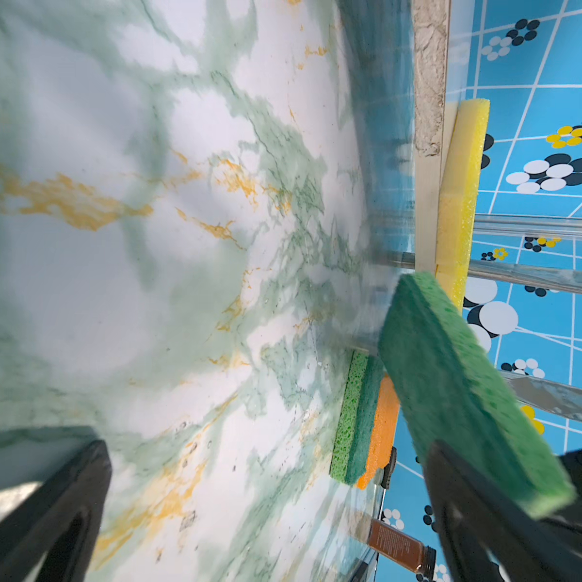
[request] Was the camera aimed too far left to have the yellow sponge seen at column 465, row 148 centred?
A) no
B) yes
[reply] B
[request] On which side should I place a label so it stays clear of the yellow sponge seen at column 465, row 148, right or left?
A) left
B) right
[reply] A
[request] If you spun the picture half a turn, which of the green sponge seen at column 456, row 396 or the yellow sponge seen at column 465, row 148 would sit higher in the frame?
A) the yellow sponge
B) the green sponge
[reply] B
[request] If you faced the camera, which of your ears, right or left, would be farther from the green sponge seen at column 456, row 396?
A) right
B) left
[reply] A
